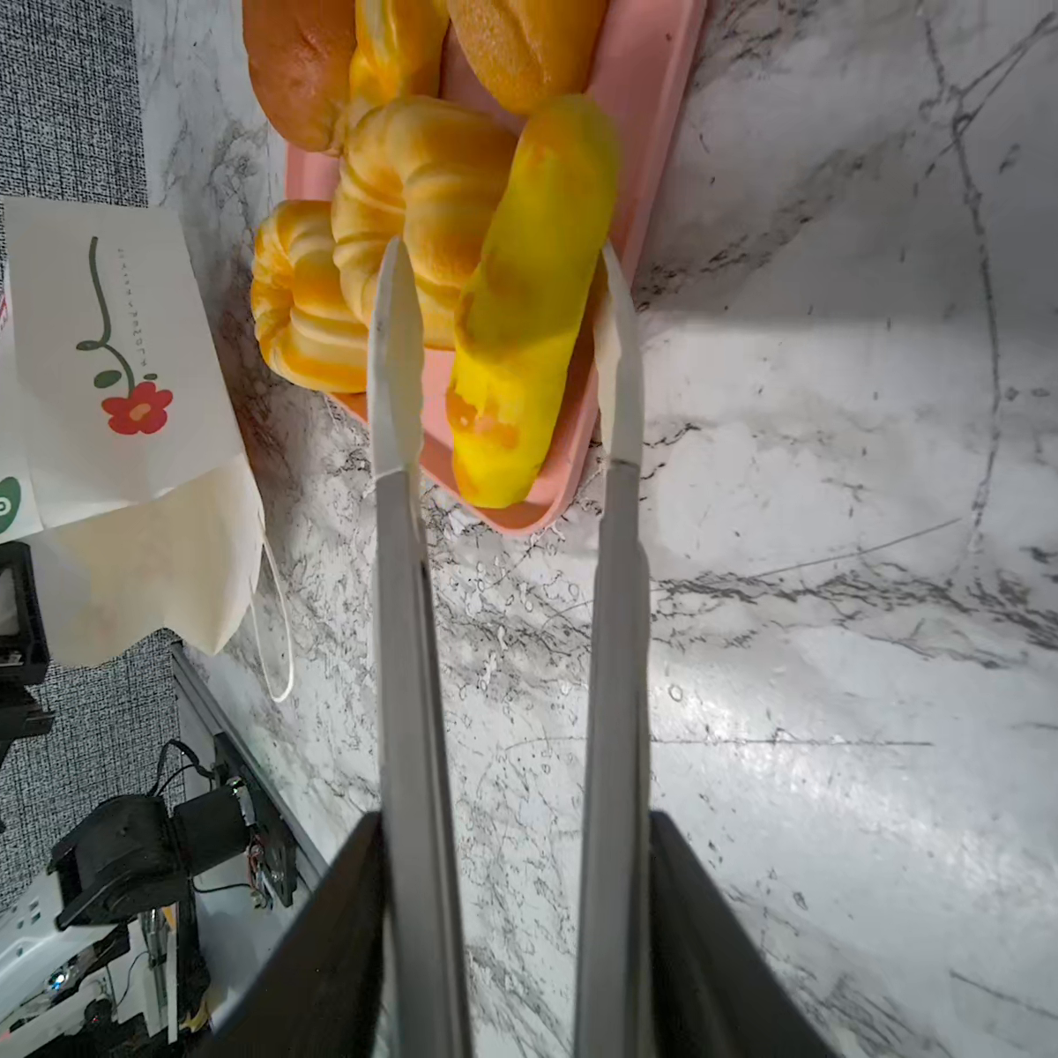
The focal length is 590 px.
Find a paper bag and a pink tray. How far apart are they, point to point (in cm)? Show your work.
Paper bag: at (101, 468), depth ~ 33.1 cm
Pink tray: at (648, 38), depth ~ 18.2 cm
Offset across the image ~ 29.7 cm
Depth offset = 33.1 - 18.2 = 14.9 cm
Straight-line distance = sqrt(offset across the image**2 + depth offset**2) = sqrt(29.7**2 + 14.9**2) = 33.2 cm
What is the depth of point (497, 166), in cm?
19.4
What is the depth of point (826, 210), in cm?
15.4
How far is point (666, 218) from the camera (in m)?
0.189
